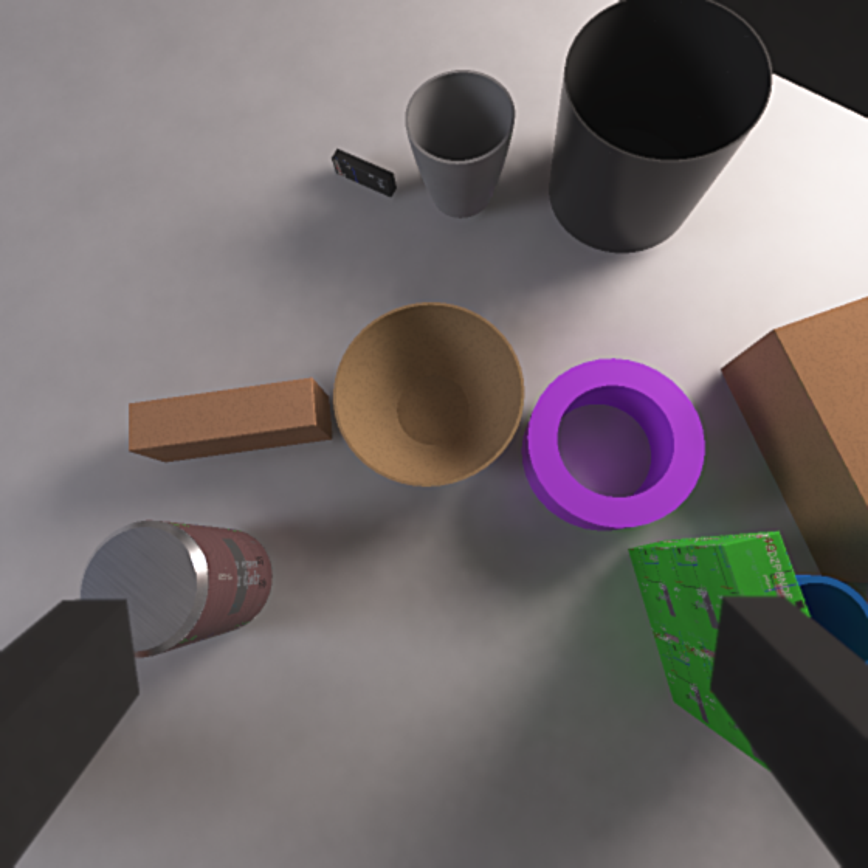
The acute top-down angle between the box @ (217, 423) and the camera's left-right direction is 7°.
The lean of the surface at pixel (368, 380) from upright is 39°.
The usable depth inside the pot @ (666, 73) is 11.0 cm.
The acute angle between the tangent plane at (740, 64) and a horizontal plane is 87°.
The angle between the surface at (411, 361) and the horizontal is 42°.
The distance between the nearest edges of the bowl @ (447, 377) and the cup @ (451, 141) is 9.1 cm.
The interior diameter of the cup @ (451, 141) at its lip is 7.3 cm.
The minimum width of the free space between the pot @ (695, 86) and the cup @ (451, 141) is 3.0 cm.
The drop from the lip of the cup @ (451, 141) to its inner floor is 7.8 cm.
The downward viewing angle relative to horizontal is 77°.
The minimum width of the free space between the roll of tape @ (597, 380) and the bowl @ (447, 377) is 0.7 cm.
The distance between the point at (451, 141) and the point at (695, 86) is 18.4 cm.
